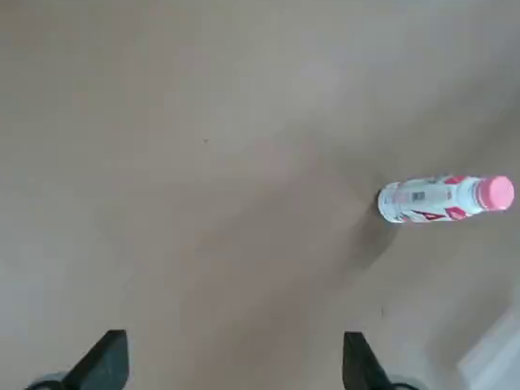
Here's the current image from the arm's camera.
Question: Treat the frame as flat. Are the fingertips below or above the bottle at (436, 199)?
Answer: below

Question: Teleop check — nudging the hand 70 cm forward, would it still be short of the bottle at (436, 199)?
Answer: no

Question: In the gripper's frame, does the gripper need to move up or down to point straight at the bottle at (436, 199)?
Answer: up

